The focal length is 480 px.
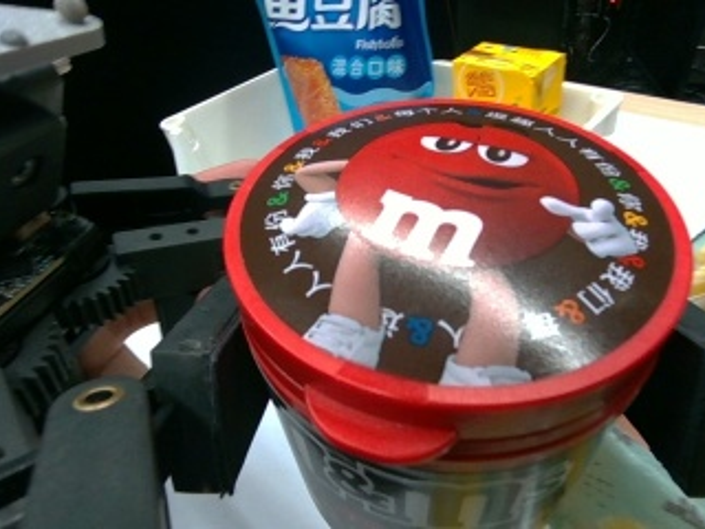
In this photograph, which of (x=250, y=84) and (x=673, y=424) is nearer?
(x=673, y=424)

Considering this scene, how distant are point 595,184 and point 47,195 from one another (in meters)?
0.122

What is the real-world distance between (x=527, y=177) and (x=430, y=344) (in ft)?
0.090

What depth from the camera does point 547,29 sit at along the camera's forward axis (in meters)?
1.433

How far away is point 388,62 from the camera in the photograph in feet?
1.138

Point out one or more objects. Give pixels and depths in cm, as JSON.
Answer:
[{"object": "red lid", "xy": [457, 245], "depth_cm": 5.2}]

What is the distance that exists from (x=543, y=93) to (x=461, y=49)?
1.399 m

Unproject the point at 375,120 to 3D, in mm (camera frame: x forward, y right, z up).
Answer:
(74, 4, 22)

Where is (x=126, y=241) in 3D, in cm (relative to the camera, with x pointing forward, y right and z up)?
(13.6, -6.1, 0.6)

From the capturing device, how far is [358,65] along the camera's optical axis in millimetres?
356

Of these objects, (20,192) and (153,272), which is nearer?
(20,192)

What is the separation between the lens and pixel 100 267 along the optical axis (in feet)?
0.432

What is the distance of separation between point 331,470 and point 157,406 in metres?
0.025

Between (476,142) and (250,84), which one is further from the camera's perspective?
(250,84)

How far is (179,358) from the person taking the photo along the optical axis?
0.064 metres

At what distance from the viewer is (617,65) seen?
1.794 meters

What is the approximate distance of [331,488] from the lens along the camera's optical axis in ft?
0.218

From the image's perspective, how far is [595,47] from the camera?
1.772 m
